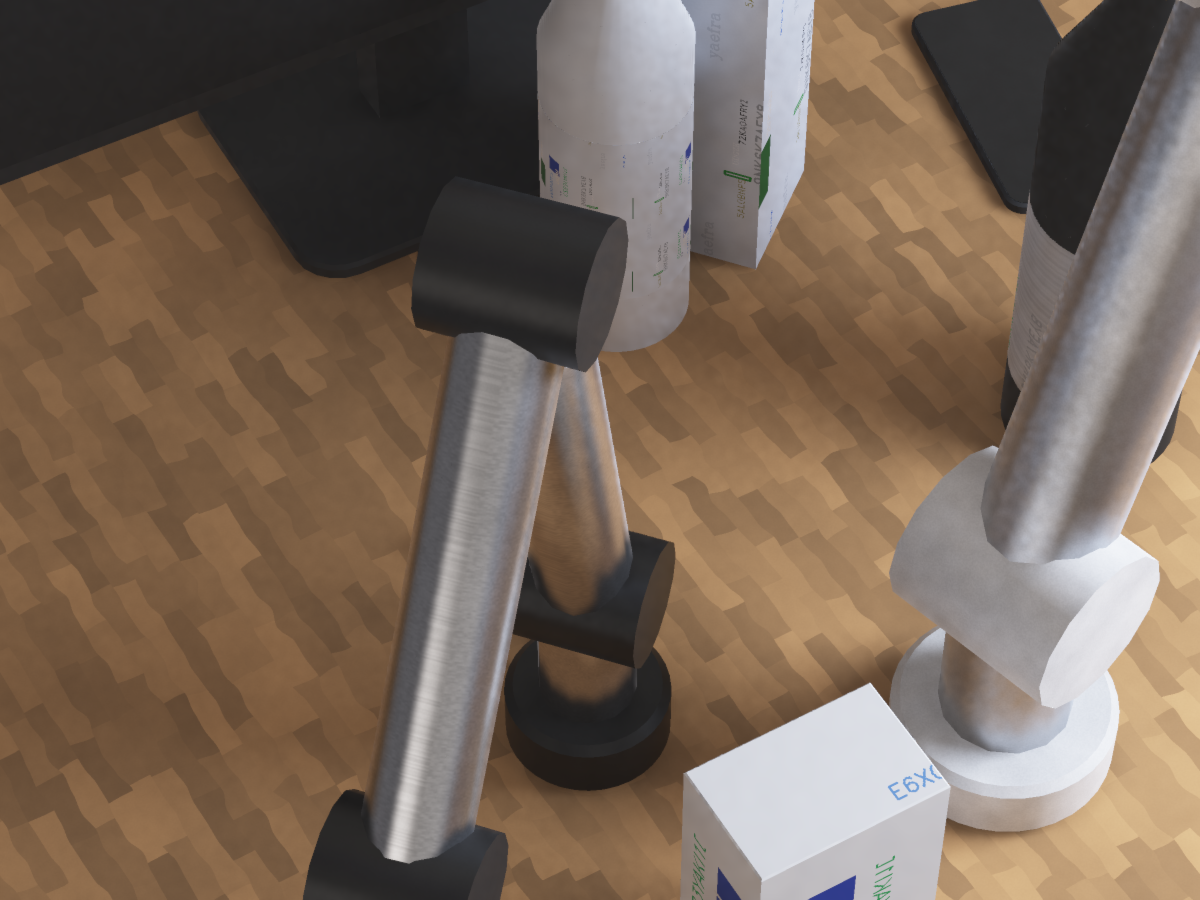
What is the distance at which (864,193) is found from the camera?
1795mm

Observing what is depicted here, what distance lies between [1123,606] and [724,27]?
368 mm

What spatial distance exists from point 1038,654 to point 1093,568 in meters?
0.043

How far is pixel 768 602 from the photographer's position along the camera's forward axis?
1.622 m

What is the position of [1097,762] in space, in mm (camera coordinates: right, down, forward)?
(225, 142, 1524)

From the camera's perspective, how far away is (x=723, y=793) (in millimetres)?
1365

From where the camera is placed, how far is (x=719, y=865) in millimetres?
1379

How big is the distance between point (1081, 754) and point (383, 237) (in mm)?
479

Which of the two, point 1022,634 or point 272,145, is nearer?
point 1022,634

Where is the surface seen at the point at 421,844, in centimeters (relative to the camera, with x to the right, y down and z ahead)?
(-6.8, 15.1, 128.8)

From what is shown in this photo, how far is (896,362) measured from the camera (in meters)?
1.719

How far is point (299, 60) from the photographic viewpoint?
5.717 ft

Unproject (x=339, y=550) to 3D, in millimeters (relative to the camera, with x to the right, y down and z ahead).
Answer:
(-127, 49, 1643)

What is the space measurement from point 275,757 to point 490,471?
1.211 feet

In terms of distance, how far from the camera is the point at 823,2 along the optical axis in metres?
1.890

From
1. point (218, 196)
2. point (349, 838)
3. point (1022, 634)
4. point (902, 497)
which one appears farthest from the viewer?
point (218, 196)

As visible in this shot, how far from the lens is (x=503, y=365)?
48.31 inches

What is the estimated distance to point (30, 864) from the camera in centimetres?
152.9

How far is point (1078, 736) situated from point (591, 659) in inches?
8.93

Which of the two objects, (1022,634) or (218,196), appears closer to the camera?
(1022,634)

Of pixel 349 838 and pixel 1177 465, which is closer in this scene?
pixel 349 838

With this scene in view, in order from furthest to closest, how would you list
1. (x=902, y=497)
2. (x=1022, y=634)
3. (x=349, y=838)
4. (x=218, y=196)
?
(x=218, y=196) → (x=902, y=497) → (x=1022, y=634) → (x=349, y=838)

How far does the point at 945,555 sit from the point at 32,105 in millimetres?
530
